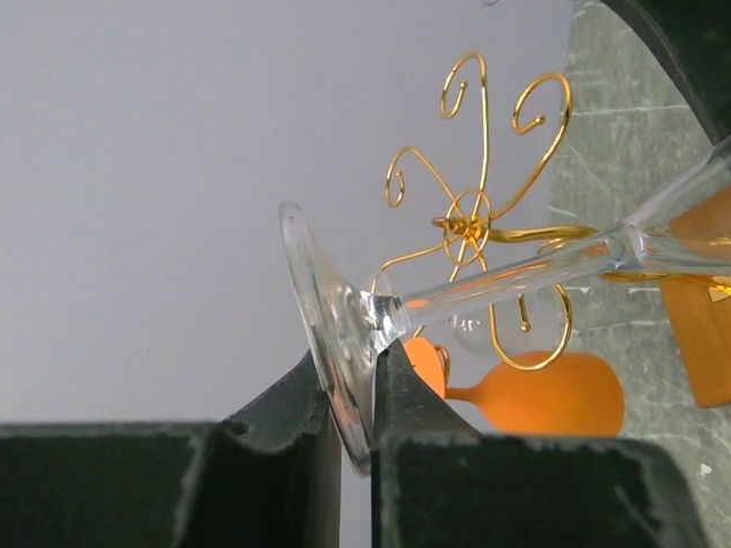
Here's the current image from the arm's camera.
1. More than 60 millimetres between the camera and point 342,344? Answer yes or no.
Yes
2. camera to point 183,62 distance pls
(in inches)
22 inches
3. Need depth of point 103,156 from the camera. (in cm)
53 centimetres
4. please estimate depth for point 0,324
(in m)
0.50 metres
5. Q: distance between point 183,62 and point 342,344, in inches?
21 inches
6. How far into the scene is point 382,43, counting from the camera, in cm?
65 centimetres
